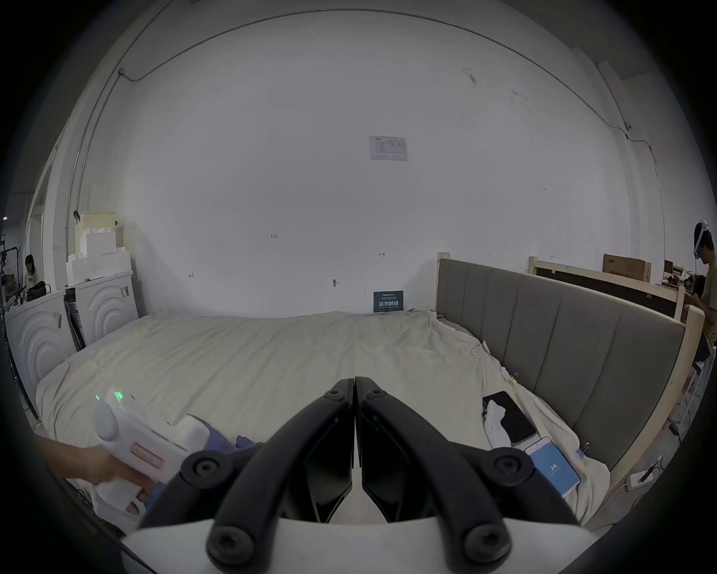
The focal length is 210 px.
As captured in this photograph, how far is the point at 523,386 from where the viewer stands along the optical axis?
0.421 metres

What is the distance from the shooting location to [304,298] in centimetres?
121.3

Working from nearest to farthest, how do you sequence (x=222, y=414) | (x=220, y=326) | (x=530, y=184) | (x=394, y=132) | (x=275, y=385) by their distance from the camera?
(x=222, y=414), (x=275, y=385), (x=220, y=326), (x=394, y=132), (x=530, y=184)

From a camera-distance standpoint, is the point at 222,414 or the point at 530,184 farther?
the point at 530,184

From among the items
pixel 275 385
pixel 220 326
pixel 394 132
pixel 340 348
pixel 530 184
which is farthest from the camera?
pixel 530 184

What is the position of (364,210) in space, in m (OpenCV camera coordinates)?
(0.030, -0.429, 1.139)

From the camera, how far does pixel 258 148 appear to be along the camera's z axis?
101.9cm

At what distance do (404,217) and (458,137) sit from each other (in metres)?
0.696

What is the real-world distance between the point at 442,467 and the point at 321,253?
117.9cm

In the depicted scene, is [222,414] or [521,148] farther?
[521,148]

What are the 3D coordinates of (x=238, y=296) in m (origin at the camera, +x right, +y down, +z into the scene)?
(-0.751, 0.058, 1.184)

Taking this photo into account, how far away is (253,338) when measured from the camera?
85.0 centimetres

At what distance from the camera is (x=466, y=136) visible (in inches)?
41.69

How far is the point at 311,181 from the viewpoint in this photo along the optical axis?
3.565 feet

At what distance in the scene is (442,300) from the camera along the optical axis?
3.453 feet

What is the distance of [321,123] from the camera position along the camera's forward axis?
3.323ft

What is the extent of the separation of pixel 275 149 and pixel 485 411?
1.513 m

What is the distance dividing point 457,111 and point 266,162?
130.7cm

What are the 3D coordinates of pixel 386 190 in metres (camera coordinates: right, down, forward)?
(0.158, -0.553, 1.122)

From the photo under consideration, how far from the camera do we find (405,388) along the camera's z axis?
1.734ft

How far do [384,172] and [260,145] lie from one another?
781 millimetres

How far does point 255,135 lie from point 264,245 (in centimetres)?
72.2

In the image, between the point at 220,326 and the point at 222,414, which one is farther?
the point at 220,326
